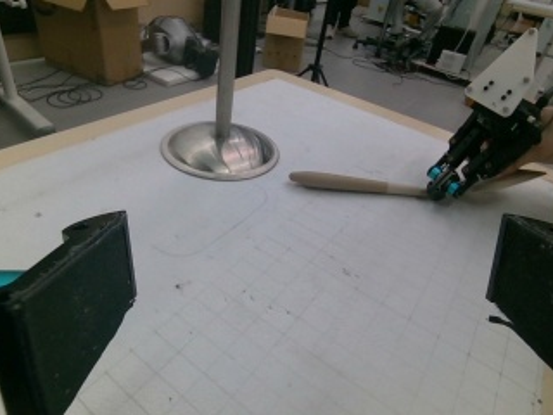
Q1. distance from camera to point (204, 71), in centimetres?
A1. 244.1 centimetres or so.

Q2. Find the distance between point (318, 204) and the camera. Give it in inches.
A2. Close to 16.4 inches.

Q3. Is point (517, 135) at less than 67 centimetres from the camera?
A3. yes

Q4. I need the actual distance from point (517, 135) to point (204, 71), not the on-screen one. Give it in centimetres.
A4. They're about 231.6 centimetres apart.

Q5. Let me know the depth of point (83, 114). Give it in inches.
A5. Roughly 72.1 inches from the viewpoint.

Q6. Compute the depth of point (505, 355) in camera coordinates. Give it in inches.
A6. Looks like 11.6 inches.

